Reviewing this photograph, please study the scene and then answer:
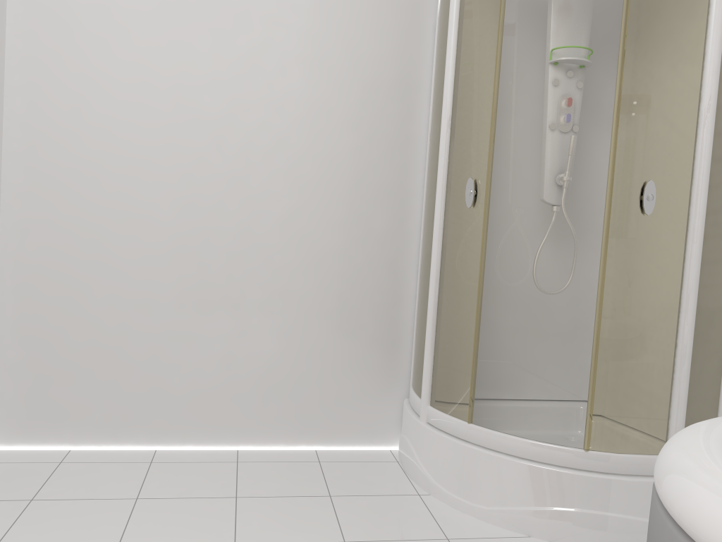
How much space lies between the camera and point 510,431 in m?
2.79

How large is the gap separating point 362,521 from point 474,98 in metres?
1.51

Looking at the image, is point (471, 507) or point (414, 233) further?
point (414, 233)

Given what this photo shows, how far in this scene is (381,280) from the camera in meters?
2.73

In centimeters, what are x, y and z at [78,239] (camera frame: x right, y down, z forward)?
(-112, -12, 249)

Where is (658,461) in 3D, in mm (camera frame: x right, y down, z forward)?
(486, 311, 1019)

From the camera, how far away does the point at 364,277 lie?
271 centimetres

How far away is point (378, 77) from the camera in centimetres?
266

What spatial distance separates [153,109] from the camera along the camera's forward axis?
8.22 feet

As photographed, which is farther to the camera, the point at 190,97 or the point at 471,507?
the point at 190,97

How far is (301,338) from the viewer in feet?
8.80

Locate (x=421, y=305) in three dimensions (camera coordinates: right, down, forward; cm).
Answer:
(25, 14, 257)

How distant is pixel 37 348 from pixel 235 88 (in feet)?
4.31

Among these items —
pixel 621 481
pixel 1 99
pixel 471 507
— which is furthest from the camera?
pixel 1 99

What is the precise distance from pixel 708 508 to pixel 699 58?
159cm

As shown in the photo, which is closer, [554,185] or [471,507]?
[471,507]

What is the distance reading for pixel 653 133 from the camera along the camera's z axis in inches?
76.2

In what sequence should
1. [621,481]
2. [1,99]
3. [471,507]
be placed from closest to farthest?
[621,481] → [471,507] → [1,99]

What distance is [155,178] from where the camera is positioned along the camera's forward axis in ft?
8.29

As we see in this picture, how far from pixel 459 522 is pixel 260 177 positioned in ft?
5.01

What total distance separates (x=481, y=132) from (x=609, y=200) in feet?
1.66

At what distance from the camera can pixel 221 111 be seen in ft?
8.38

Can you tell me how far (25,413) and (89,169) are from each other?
3.30 ft
